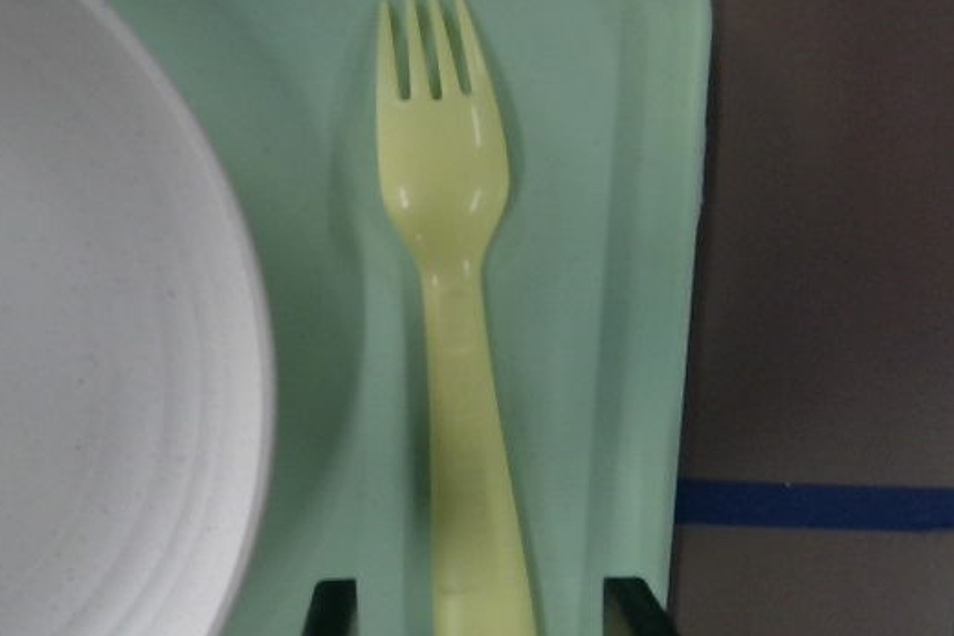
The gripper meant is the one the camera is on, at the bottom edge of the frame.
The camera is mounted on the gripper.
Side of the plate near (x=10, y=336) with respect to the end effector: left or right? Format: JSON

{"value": "left"}

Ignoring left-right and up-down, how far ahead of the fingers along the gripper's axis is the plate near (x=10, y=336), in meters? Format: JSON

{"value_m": 0.027}

